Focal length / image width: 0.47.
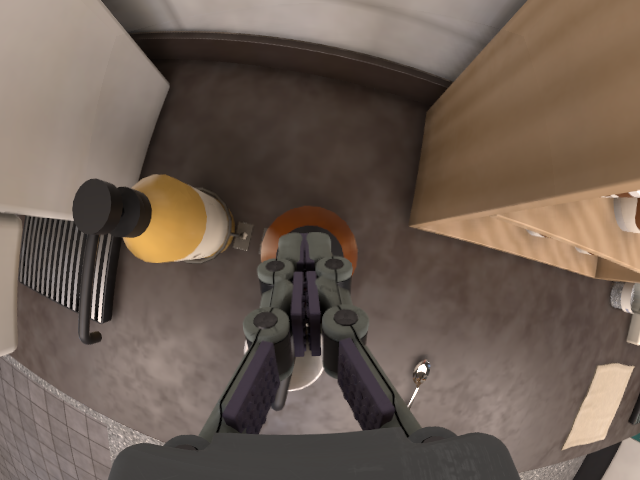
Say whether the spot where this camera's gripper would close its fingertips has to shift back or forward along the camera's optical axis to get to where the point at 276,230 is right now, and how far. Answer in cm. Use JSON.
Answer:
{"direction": "forward", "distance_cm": 12.1}

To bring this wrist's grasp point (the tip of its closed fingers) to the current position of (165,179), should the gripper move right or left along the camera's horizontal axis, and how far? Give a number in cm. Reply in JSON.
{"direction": "left", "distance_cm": 14.4}

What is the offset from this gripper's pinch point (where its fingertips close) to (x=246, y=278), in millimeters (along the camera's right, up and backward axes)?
(-103, -44, -300)

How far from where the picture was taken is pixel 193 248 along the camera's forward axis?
302mm

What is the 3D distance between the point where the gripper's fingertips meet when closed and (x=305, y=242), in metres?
0.013

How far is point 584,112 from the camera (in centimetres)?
12.0

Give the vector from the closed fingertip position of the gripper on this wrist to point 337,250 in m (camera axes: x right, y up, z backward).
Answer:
(0.017, 0.008, -0.036)

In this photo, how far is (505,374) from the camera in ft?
1.489

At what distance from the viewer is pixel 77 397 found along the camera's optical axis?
41.9 cm

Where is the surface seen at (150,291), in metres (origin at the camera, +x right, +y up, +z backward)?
(-0.275, -0.084, -0.432)

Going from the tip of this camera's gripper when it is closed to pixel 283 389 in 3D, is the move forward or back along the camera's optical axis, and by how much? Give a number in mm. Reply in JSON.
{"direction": "forward", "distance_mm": 39}

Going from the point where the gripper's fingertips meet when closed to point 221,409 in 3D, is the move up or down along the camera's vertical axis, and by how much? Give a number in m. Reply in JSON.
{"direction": "down", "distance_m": 0.029}

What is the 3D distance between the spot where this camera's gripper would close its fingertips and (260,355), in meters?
0.063

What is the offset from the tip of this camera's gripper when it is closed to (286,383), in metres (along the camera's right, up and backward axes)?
(-0.015, -0.079, -0.039)

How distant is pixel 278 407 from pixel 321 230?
0.395 feet

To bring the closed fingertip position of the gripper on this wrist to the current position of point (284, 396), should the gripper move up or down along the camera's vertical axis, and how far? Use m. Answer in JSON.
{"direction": "down", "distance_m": 0.089}

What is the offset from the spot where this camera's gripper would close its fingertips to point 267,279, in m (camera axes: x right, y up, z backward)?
(-0.013, -0.001, 0.025)

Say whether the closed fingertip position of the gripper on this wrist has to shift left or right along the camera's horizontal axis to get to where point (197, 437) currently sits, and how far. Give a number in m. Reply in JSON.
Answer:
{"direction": "left", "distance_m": 0.021}
